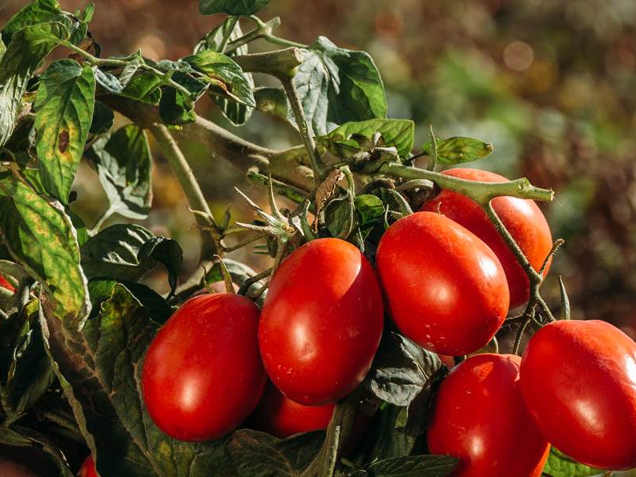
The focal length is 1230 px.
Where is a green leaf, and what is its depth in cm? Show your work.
Pixel: (62, 125)
Opposite edges: (54, 198), (70, 59)
Size in the image = sqrt((70 - 54)^2 + (198 - 59)^2) = 140 px
True size ≈ 5.6 cm
Depth = focal length * true size / size in the image = 1230 * 5.6 / 140 = 49.2 cm
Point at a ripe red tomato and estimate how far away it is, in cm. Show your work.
Pixel: (321, 322)
Opposite edges: (307, 404), (336, 238)
Size in the image = sqrt((336 - 307)^2 + (404 - 238)^2) = 169 px
True size ≈ 6.5 cm
Depth = focal length * true size / size in the image = 1230 * 6.5 / 169 = 47.3 cm
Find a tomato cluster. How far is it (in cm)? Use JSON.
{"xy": [430, 311], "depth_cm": 47.6}
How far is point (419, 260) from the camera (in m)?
0.47
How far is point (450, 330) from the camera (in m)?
0.47
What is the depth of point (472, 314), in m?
0.47
